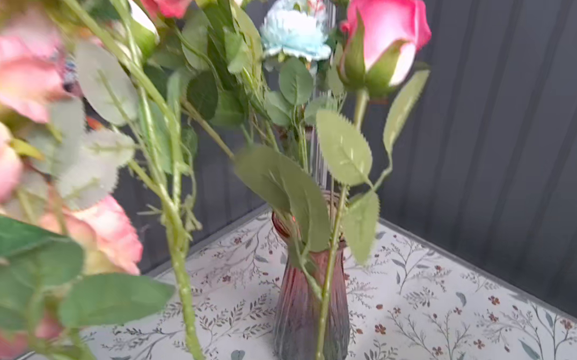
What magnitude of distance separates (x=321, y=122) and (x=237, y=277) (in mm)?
470

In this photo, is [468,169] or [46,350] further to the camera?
[468,169]

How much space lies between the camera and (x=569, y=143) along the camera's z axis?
0.524 metres

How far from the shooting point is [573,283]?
58.8cm

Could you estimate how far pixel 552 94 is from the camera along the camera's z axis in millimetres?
519

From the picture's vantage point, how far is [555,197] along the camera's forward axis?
22.16 inches

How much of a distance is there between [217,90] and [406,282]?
0.485 metres

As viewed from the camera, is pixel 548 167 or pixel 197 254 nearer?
pixel 548 167

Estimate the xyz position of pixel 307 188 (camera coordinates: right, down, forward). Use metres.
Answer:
(0.010, 0.004, 0.190)

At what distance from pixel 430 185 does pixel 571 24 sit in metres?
0.322

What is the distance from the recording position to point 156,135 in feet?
0.590

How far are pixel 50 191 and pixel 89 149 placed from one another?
28 millimetres

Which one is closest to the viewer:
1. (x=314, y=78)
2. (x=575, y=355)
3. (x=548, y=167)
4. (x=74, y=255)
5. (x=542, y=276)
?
(x=74, y=255)

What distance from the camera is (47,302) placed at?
0.131 metres

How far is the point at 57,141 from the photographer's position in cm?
15.1

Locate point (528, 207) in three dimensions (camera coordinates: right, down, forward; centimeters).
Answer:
(39.2, 4.1, 59.4)

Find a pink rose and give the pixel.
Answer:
[384,22]

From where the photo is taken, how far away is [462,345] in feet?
1.670
